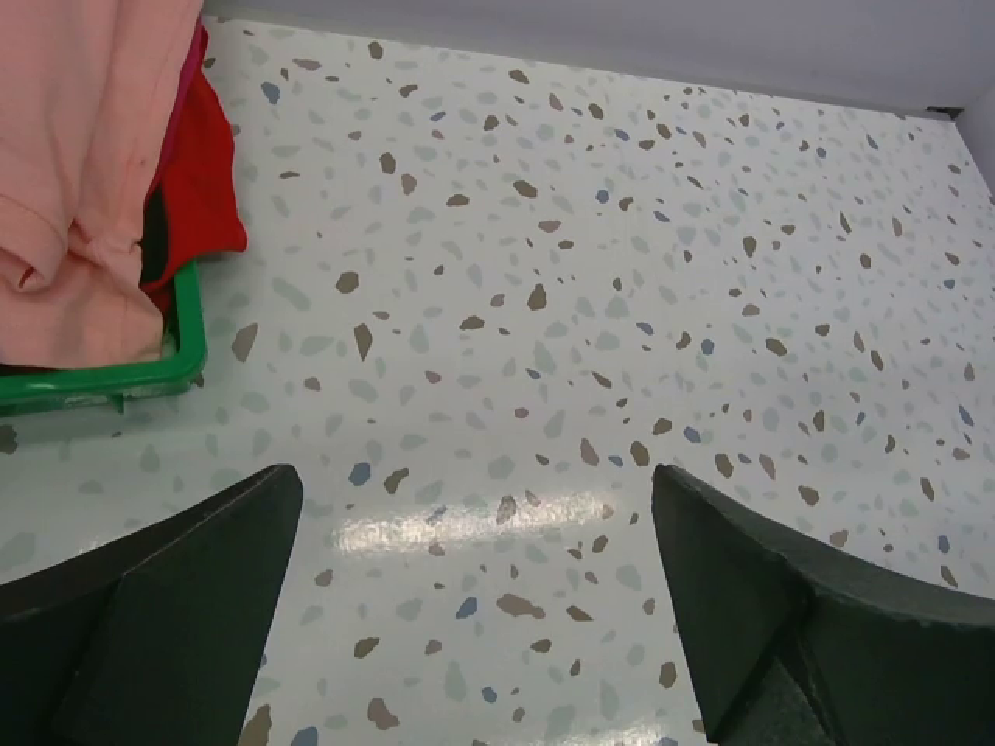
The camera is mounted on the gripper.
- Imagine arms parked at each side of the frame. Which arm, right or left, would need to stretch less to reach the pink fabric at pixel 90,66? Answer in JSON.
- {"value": "left"}
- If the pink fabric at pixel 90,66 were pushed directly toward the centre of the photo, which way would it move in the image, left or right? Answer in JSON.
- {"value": "right"}
